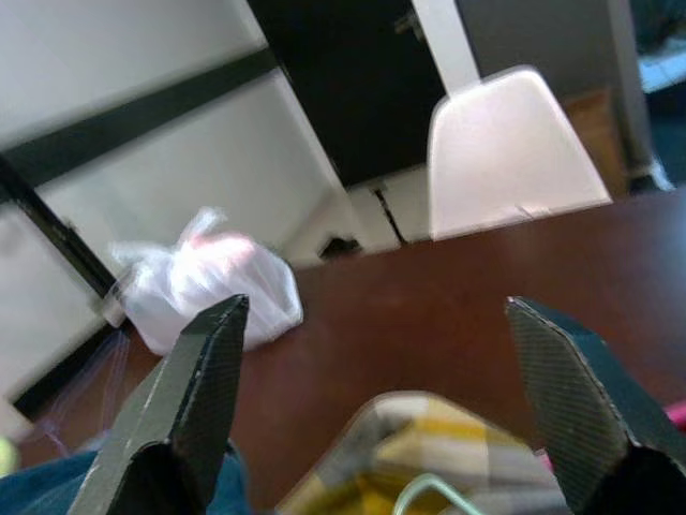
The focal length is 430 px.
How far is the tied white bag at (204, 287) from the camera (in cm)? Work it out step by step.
Actual size ≈ 20.1 cm
Edges: (128, 318), (279, 258)
Size in pixels = sqrt((279 - 128)^2 + (318 - 258)^2) = 162 px
Distance from the camera = focal length * actual size / size in pixels = 430 * 20.1 / 162 = 53.4 cm
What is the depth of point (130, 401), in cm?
7.4
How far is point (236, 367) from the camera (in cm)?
9.6
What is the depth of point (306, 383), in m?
0.412
